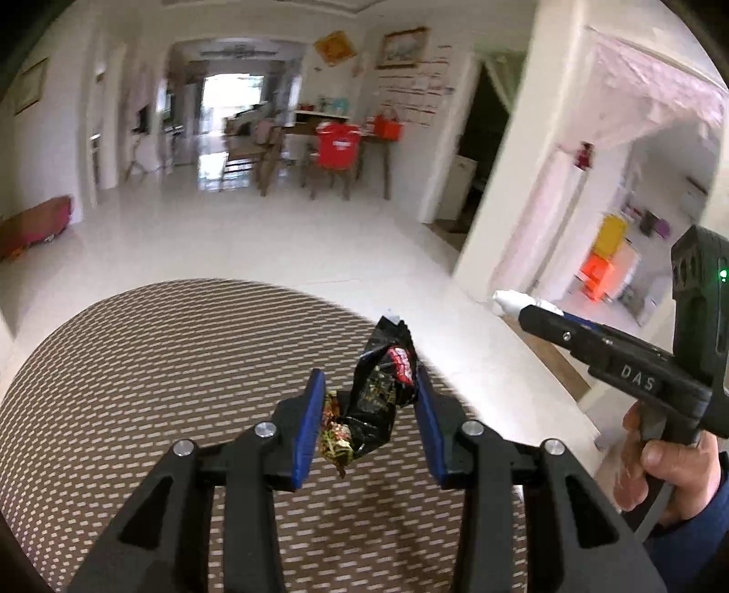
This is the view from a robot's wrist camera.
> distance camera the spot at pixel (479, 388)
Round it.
1.3 m
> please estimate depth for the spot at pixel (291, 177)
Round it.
3.3 m
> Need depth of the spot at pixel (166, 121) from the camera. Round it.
2.8 m
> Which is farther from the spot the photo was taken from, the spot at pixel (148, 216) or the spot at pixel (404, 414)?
the spot at pixel (148, 216)
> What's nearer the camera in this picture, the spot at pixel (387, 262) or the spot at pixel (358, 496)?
the spot at pixel (358, 496)
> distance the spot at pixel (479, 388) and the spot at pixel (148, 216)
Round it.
2.9 m
